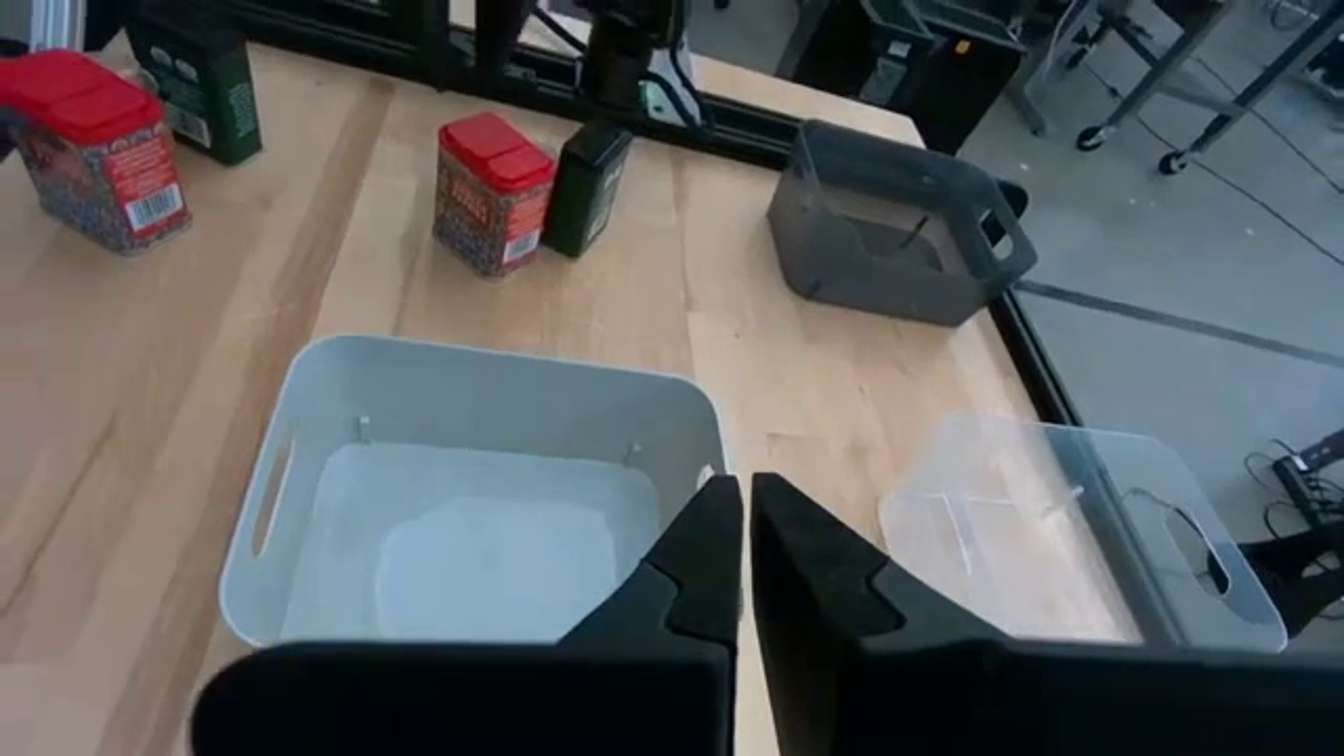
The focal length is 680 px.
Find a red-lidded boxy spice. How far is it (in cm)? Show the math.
Location: (496, 171)
Edge pixels: (489, 276), (498, 118)
Span in pixels = √((498 − 489)² + (276 − 118)²) = 158 px
True span ≈ 9.8 cm
Depth = focal length × true span ÷ span in pixels = 680 × 9.8 ÷ 158 = 42.2 cm
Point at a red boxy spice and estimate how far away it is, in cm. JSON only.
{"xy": [91, 133], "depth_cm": 32.3}
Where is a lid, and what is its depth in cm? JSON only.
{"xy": [57, 87], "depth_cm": 32.9}
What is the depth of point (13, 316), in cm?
33.6
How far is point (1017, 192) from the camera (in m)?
0.666
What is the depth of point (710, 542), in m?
0.078
